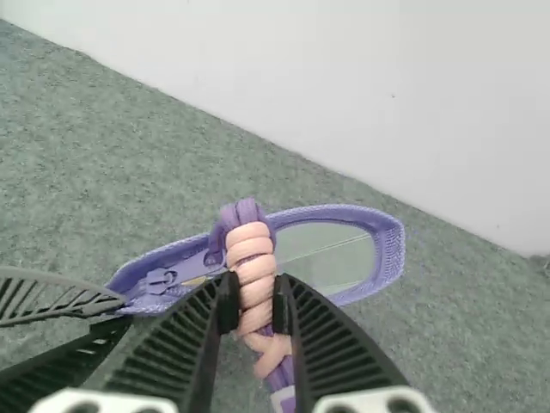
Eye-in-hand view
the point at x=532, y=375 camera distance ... 39.3 centimetres
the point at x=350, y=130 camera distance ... 48.7 centimetres
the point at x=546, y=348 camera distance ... 42.3 centimetres
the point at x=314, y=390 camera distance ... 8.5 centimetres
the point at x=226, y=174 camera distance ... 44.8 centimetres
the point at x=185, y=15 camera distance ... 44.7 centimetres
